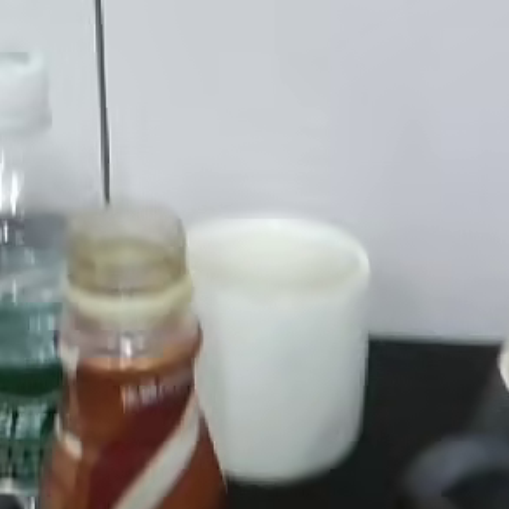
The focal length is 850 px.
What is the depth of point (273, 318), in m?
0.34
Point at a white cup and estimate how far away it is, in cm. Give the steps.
Location: (313, 266)
Edge pixels: (278, 218), (278, 482)
Span in pixels = 482 − 218 = 264 px
Real span ≈ 12.5 cm
Distance = focal length × real span ÷ span in pixels = 850 × 12.5 ÷ 264 = 40.2 cm
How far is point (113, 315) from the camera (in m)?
0.19
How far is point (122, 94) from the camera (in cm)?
45.4
